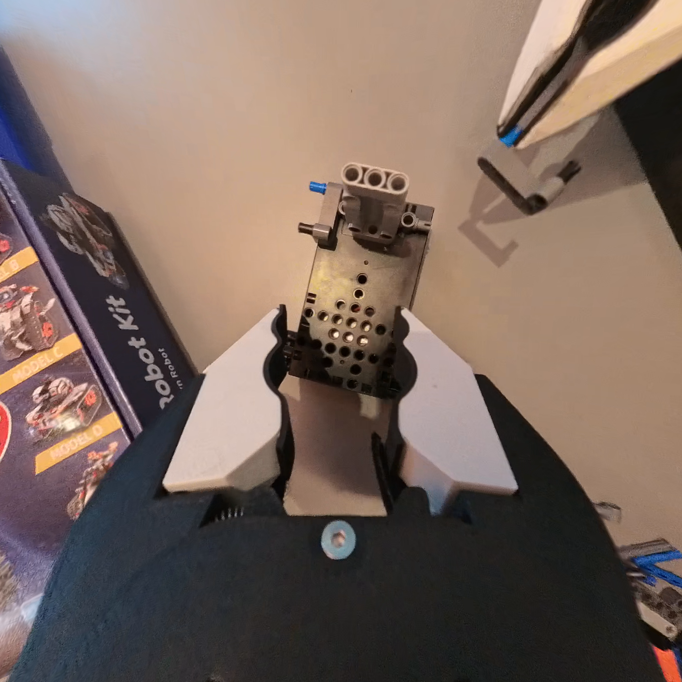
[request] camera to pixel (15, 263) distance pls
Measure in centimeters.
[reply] 13.7 centimeters
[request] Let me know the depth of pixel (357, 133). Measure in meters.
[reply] 0.176 meters
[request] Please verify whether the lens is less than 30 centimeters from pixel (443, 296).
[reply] yes
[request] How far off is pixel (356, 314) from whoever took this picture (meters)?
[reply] 0.153 meters
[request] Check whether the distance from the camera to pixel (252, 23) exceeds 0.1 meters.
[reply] yes
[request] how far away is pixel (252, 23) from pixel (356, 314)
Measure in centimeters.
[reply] 19.9 centimeters
